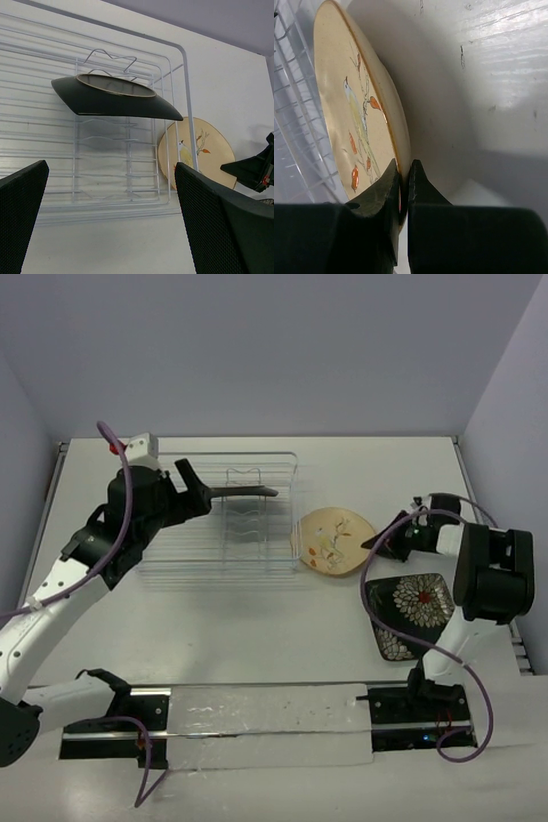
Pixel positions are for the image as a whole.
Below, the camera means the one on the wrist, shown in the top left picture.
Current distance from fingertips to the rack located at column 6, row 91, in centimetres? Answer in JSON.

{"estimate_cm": 31.3}

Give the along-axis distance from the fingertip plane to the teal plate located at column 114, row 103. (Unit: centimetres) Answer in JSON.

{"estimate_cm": 13.2}

